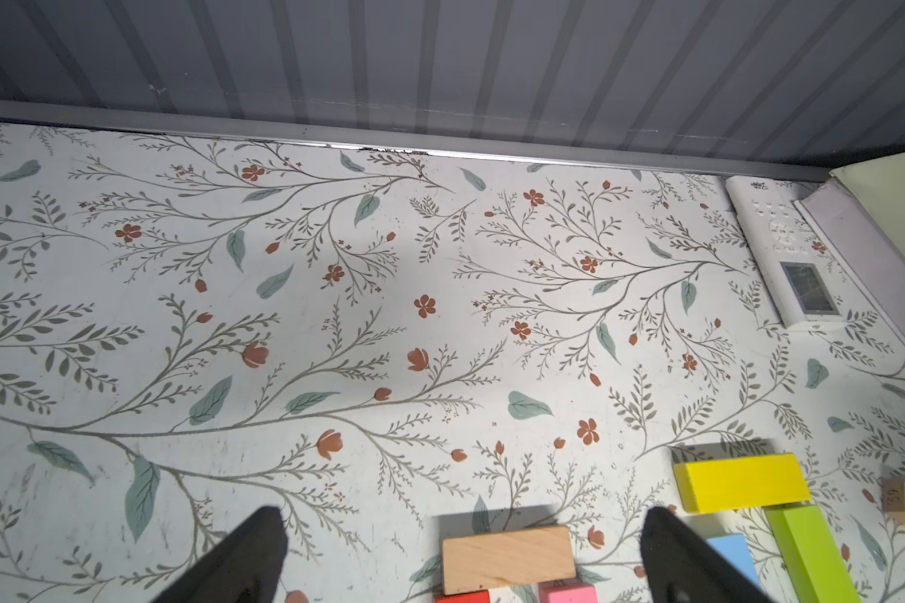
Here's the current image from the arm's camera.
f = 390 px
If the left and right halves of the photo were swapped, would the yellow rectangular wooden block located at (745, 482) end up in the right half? no
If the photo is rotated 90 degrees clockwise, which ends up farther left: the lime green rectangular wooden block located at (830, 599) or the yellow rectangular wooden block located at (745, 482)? the lime green rectangular wooden block
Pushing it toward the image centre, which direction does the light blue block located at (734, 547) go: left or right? left
